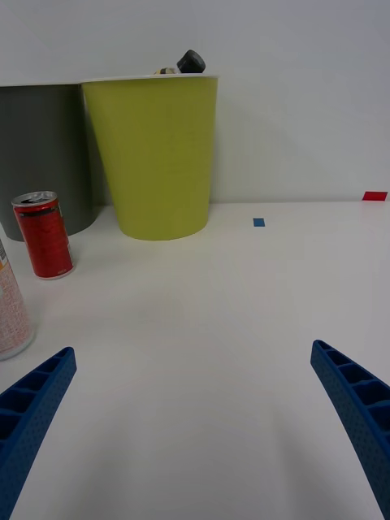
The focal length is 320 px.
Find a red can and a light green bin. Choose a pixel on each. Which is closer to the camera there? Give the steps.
Red can: at (41, 223), depth ≈ 38.1 cm
Light green bin: at (156, 150), depth ≈ 43.4 cm
Comparison: 38.1 < 43.4
Closer to the camera: red can
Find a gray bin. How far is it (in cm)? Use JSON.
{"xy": [38, 136], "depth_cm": 44.7}
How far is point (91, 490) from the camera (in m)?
0.200
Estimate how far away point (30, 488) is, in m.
0.202
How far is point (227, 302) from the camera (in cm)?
36.5
